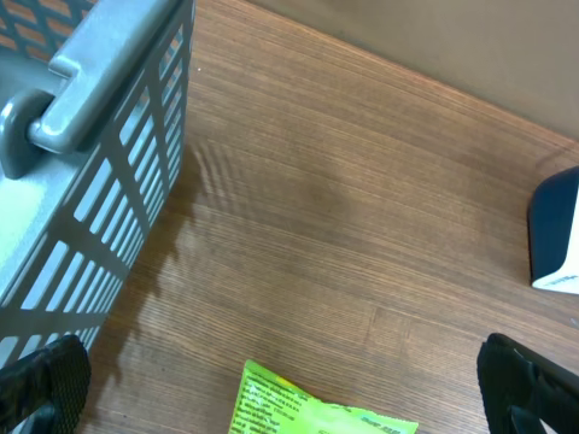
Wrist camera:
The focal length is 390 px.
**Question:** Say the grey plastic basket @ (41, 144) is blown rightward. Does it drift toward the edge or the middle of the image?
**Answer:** The middle.

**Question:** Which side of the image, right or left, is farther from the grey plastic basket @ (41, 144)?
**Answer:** Right.

